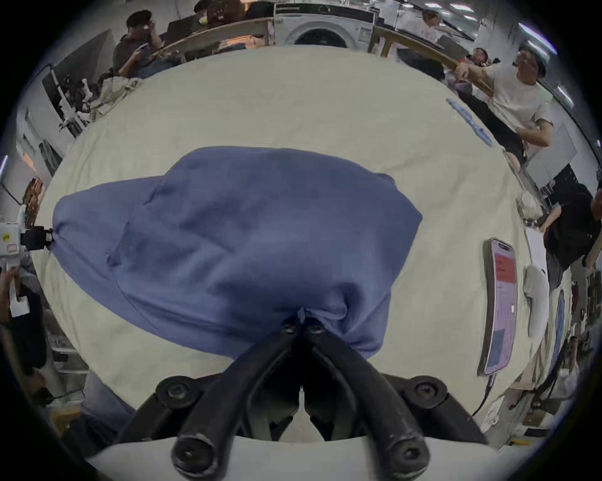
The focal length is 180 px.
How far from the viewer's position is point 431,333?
10.8cm

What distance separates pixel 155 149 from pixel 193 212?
0.15 meters

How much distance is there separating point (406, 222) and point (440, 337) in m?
0.11

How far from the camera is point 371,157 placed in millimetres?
162

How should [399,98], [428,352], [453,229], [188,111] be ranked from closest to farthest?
[428,352] < [453,229] < [188,111] < [399,98]

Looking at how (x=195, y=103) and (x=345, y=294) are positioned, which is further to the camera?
(x=195, y=103)

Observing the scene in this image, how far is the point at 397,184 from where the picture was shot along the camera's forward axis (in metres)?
0.15

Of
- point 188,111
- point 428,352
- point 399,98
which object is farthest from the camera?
point 399,98

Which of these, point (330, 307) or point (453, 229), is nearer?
point (330, 307)

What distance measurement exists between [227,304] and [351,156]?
17.1 centimetres

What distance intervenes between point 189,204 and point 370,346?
7.14 inches

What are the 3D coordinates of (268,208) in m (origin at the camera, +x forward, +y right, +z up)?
(0.129, -0.024, 0.024)

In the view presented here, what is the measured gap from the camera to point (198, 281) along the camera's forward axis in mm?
114

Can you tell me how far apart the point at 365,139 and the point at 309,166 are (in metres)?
0.09

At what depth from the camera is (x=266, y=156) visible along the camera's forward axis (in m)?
0.14

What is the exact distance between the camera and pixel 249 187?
0.13 m

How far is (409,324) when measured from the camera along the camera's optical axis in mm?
112

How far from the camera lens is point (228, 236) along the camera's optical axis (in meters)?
0.12

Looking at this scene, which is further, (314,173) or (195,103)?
(195,103)

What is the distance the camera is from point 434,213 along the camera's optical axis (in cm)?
14.4

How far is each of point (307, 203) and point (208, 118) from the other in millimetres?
201

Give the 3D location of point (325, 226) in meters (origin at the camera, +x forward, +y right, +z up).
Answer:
(0.124, 0.017, 0.010)

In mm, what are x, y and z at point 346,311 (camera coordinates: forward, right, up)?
(115, 32, -49)
